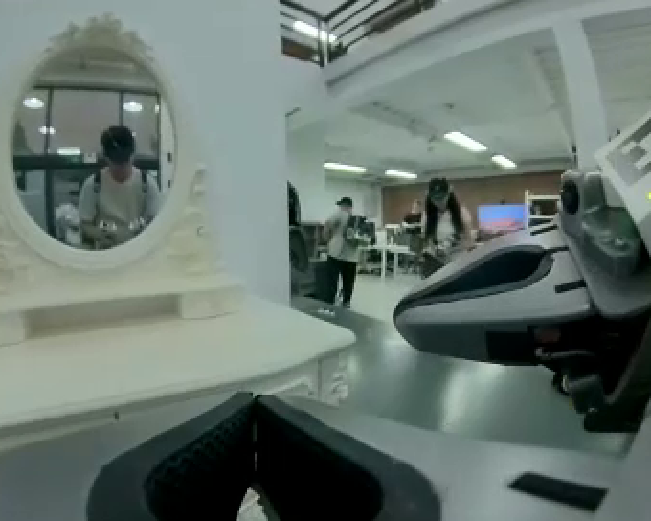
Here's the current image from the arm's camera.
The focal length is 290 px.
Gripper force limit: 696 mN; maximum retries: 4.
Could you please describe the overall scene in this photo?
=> A white vanity with an ornate oval mirror stands on the left, and a person wearing a cap is reflected in the glass. Behind it is a bright, open workspace with people, desks, a lit screen and ceiling lights. Dark gripper fingers are at the bottom, and a grey and black mechanical device is on the right.
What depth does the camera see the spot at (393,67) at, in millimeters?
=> 2579
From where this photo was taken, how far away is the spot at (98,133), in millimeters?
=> 574
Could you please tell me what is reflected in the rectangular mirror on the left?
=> The mirror is oval; it reflects a person.
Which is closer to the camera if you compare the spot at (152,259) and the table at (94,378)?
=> table at (94,378)
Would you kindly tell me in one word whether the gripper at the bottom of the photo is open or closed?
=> Closed
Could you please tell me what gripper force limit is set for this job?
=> 696 mN
